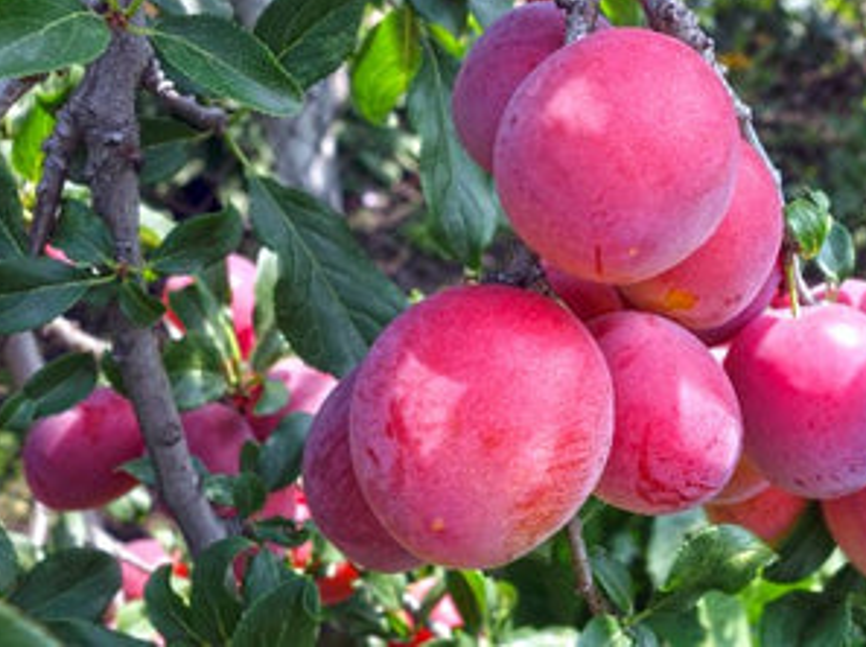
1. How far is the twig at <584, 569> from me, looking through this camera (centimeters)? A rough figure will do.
36
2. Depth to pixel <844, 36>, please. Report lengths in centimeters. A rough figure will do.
160
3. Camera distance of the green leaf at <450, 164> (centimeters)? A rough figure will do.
44
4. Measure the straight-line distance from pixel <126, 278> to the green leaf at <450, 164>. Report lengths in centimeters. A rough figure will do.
9
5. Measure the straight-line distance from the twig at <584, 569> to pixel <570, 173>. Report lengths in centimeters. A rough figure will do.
8
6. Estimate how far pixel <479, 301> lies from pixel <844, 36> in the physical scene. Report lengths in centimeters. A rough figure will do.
131
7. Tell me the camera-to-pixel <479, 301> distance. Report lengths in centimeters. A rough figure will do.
33
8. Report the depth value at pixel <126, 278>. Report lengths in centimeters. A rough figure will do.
39
